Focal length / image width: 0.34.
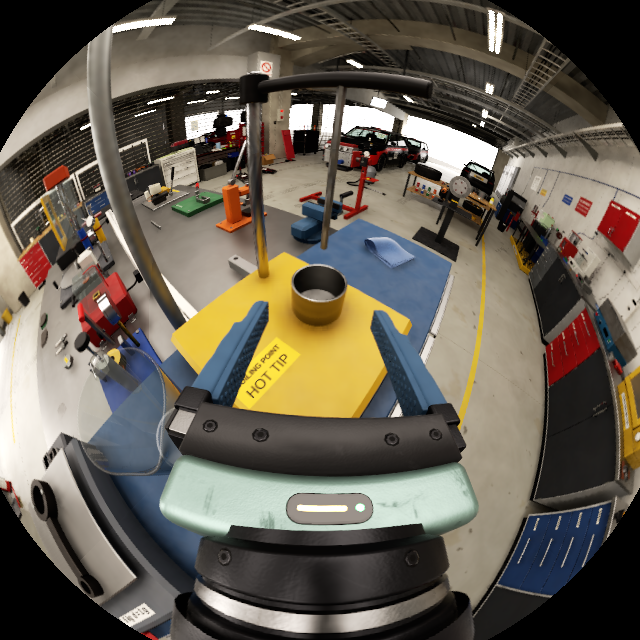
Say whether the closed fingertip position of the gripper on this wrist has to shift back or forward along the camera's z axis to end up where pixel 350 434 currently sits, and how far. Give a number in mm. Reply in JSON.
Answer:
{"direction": "back", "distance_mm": 113}

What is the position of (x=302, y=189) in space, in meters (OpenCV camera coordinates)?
(-0.332, -2.479, 3.618)

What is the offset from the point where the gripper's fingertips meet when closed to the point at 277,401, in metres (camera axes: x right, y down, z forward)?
(-0.047, 0.093, 0.055)

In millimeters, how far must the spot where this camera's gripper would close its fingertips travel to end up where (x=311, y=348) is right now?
109

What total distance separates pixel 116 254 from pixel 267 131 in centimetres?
686.2

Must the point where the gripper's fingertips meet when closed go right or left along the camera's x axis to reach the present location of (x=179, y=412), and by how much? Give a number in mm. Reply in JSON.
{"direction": "left", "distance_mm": 51}

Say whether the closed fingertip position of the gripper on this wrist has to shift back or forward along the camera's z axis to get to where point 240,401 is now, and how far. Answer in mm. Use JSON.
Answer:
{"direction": "forward", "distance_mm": 50}

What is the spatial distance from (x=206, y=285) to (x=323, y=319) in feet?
1.689

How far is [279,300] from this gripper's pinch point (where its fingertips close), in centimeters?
16.1

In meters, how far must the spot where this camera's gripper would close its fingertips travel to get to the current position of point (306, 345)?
0.111

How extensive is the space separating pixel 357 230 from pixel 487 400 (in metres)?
1.714

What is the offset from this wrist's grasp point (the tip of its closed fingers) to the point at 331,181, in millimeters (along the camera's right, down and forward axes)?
(10, -122, 2)

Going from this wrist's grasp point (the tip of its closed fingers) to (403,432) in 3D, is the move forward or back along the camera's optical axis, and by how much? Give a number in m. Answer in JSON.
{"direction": "back", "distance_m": 0.113}

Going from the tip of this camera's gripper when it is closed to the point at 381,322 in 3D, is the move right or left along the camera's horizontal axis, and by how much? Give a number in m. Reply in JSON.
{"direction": "right", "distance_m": 0.042}

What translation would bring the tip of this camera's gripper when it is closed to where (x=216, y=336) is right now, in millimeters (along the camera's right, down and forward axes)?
(-139, 26, 99)

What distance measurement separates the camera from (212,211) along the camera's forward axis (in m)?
0.977

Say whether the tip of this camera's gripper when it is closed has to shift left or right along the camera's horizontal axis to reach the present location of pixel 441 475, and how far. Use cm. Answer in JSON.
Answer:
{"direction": "right", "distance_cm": 3.1}

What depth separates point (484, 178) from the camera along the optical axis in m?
6.782

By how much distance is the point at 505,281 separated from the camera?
245.0 cm

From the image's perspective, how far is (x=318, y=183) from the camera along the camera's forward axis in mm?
3951
